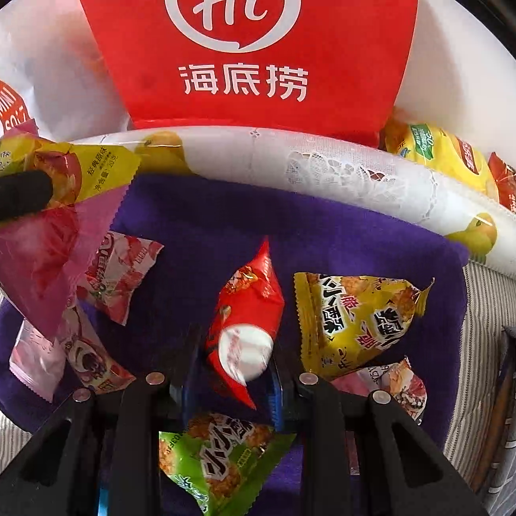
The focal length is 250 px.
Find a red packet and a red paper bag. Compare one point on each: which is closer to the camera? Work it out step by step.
Red packet: pixel (243, 330), depth ≈ 9.3 cm
Red paper bag: pixel (285, 83), depth ≈ 12.6 cm
Compare the depths: 9.3 < 12.6
Closer: red packet
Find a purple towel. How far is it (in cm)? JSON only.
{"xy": [210, 226], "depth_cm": 17.6}
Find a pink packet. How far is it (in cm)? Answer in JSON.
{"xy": [122, 262], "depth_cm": 15.8}
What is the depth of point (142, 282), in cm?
16.7
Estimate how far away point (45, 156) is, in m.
0.079
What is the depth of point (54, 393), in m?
0.126
